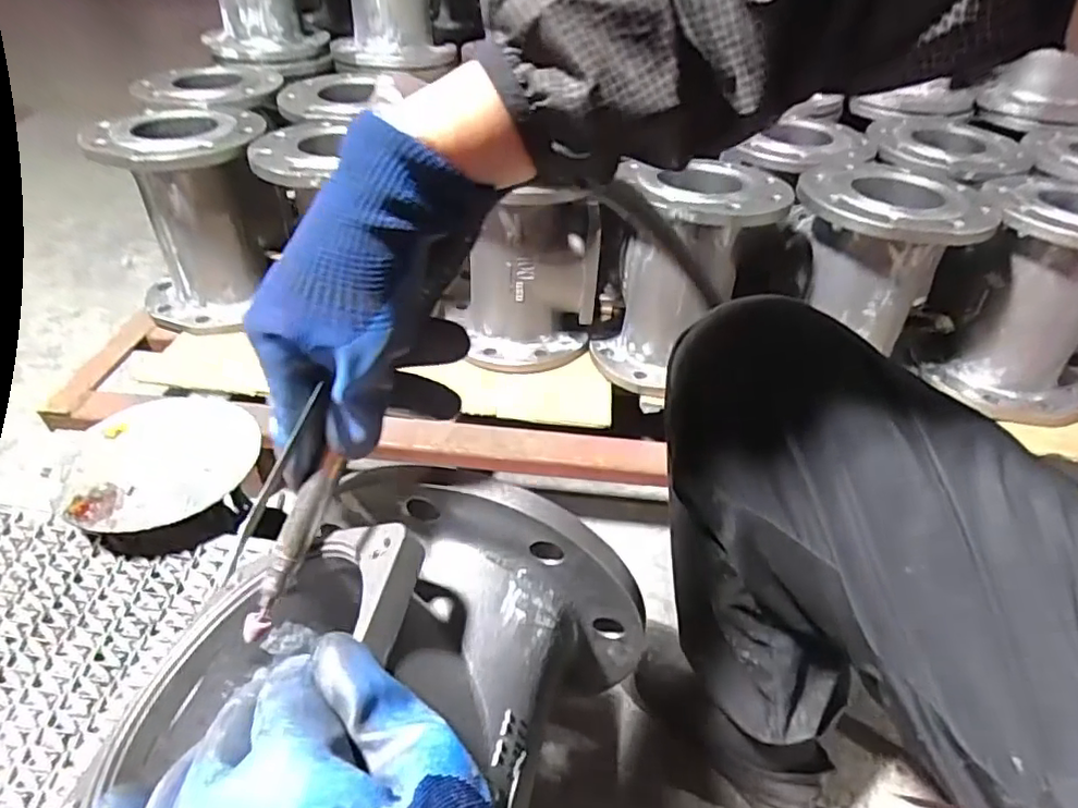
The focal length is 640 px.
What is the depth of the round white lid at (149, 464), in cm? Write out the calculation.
Endpoints: (65, 487), (261, 438)
Actual size ≈ 18.2 cm
Apparent size = √((261 − 65)² + (487 − 438)²) = 202 px
Depth = focal length × actual size / apparent size = 640 × 18.2 / 202 = 57.7 cm
